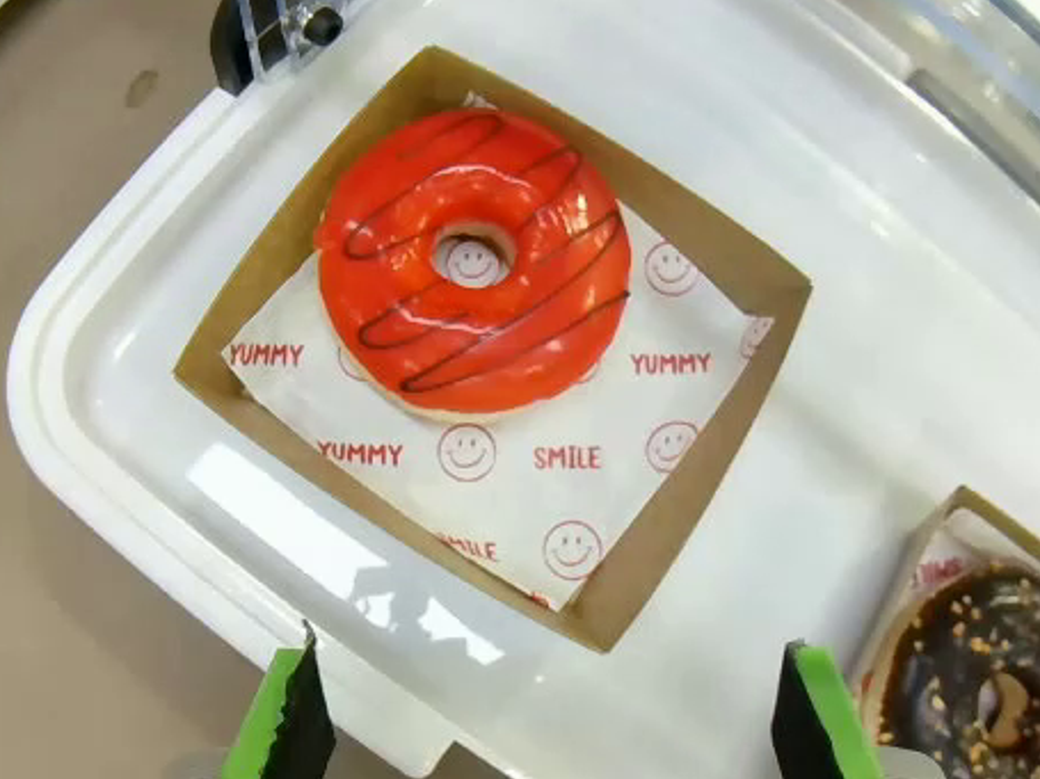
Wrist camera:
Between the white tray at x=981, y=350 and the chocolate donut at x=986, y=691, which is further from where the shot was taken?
The white tray lies farther out.

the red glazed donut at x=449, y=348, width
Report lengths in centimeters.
It measures about 8.7 centimeters.

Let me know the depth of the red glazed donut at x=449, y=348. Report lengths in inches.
The depth is 8.7 inches.

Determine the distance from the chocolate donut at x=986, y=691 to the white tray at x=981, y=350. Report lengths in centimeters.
Close to 12.6 centimeters.

